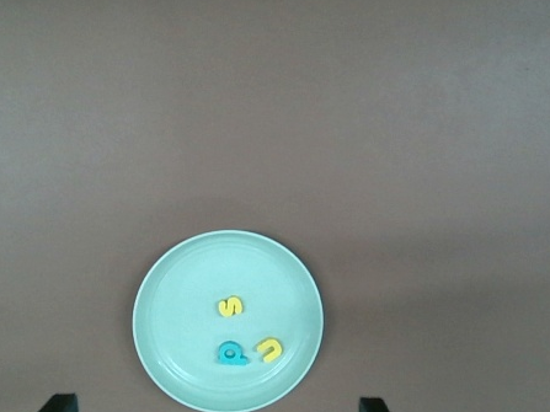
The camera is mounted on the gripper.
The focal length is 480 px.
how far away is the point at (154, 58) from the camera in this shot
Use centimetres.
48.8 cm
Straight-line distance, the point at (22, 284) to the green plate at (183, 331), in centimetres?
17.8 cm
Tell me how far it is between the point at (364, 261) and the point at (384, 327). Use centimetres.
8.0 cm
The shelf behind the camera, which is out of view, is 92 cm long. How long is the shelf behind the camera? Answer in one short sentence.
The shelf is 92 cm long.
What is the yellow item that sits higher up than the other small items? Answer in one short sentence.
It is a small piece shaped like the letter S.
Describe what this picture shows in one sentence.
A light blue-green plate with two yellow letter-shaped pieces and one blue one on it sits on a plain brownish-grey surface, with two dark gripper tips at the bottom edge.
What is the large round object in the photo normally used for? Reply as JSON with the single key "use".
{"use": "holding or serving food"}
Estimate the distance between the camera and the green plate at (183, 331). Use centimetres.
50.5 cm
